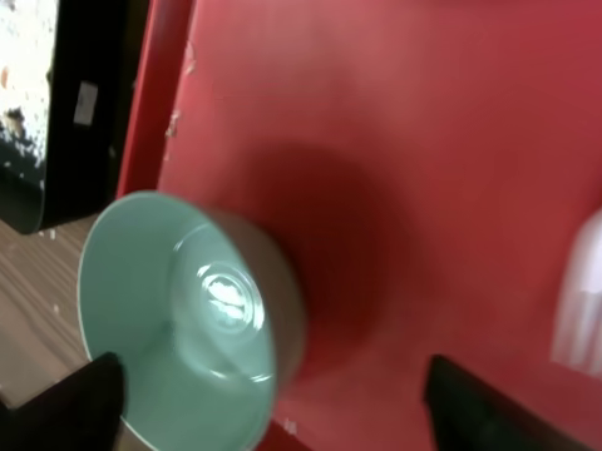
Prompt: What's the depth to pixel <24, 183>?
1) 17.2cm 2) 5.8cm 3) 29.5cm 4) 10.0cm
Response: 3)

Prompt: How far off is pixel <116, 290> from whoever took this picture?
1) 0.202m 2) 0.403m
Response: 1)

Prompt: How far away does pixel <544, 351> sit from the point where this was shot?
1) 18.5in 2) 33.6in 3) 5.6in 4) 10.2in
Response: 3)

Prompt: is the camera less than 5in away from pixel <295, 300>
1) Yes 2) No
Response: 2)

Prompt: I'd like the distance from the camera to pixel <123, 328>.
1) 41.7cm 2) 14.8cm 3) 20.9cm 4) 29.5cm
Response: 3)

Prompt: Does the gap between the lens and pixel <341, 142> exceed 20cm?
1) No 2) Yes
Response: 1)

